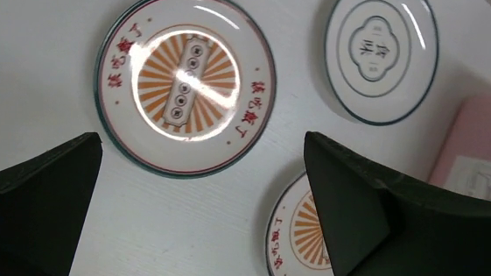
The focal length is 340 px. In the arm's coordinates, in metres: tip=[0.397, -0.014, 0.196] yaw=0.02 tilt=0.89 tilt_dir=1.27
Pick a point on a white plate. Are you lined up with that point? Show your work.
White plate: at (185, 79)
Going straight down, the gripper lands at: (136, 108)
Error right in the image ≈ 0.047 m
Error up in the image ≈ 0.027 m
Image right, in the arm's axes = (cos(yaw), sin(yaw)) = (cos(0.02), sin(0.02)) = (1.000, 0.020)
Image up, in the arm's axes = (-sin(yaw), cos(yaw)) = (-0.020, 1.000)
Move = error right · image right + error up · image up = 0.047 · (1.000, 0.020) + 0.027 · (-0.020, 1.000) = (0.046, 0.028) m
Target = tip + move = (0.397, -0.014) + (0.046, 0.028) = (0.443, 0.014) m
Distance to move = √(0.046² + 0.028²) = 0.054 m
Lined up (within 0.02 m)? 0.054 ≥ 0.02, so no
